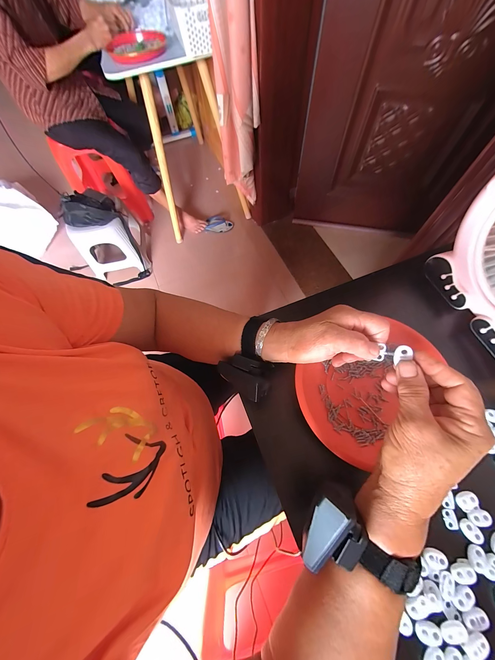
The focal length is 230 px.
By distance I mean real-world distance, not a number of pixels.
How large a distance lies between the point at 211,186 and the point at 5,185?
3.642 ft

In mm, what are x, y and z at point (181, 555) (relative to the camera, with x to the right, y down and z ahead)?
(-58, 197, 205)

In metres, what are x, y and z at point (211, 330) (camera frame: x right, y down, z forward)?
(-0.048, 0.000, 0.308)

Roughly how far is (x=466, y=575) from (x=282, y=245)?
147.1cm

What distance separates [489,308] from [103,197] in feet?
4.588

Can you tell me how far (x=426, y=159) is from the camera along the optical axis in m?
1.015

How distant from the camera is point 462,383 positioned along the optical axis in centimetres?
19.8

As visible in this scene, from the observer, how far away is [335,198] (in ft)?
4.193

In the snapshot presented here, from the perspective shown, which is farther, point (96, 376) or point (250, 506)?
point (250, 506)

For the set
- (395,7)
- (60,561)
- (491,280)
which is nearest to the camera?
(60,561)

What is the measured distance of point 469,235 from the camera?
319 mm

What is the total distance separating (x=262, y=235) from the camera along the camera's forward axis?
57.12 inches

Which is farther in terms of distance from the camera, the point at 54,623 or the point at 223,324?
the point at 223,324

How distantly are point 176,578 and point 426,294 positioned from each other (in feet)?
1.592

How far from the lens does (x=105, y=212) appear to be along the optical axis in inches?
41.62

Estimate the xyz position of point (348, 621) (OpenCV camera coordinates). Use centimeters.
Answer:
(7.9, 22.8, 18.4)

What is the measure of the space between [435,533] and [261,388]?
246 mm

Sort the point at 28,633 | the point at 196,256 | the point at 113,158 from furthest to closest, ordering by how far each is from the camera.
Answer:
the point at 196,256 > the point at 113,158 > the point at 28,633

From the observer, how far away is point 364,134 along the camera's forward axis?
984mm

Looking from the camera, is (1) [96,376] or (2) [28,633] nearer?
(2) [28,633]

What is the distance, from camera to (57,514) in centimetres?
15.6

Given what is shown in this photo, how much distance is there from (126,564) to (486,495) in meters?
0.376

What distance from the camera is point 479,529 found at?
25.3 centimetres
